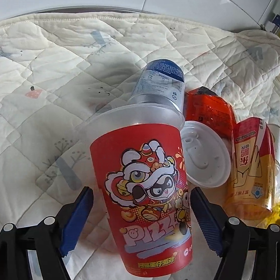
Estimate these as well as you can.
the red cup located at 143,187 depth estimate: 0.086 meters
depth reading for the surface at 94,43: 0.206 meters
estimated depth of the surface at 242,179: 0.151 meters
the surface at 236,209 camera range: 0.139 meters
the surface at 136,35 depth estimate: 0.217 meters
the surface at 42,85 observed depth: 0.197 meters
3D dist the red cup located at 143,187 to the surface at 42,85: 0.219 meters
the surface at 175,239 depth from viewpoint: 0.081 meters
